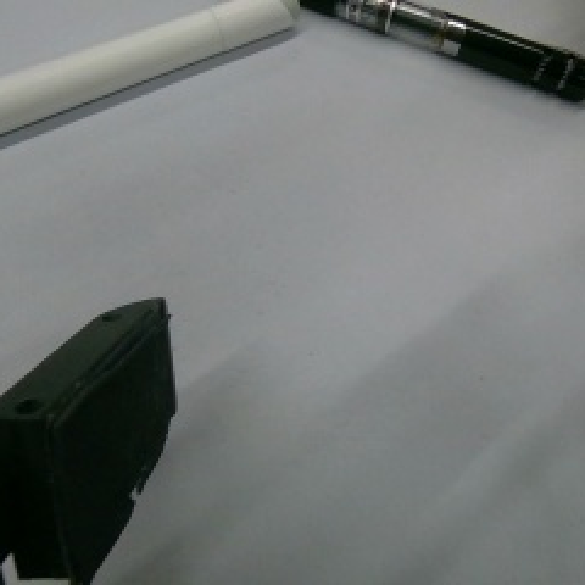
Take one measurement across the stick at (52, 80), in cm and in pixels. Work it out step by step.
Real size ≈ 1.3 cm
Endpoints: (45, 61), (62, 109)
Size in pixels = sqrt((62 - 45)^2 + (109 - 61)^2) = 51 px
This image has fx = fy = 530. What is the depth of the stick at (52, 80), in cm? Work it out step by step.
Depth = focal length * real size / size in pixels = 530 * 1.3 / 51 = 13.5 cm
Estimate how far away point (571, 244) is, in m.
0.15
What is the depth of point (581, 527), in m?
0.11
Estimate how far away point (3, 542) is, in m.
0.06
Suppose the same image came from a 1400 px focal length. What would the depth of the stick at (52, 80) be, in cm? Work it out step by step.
Depth = focal length * real size / size in pixels = 1400 * 1.3 / 51 = 35.7 cm
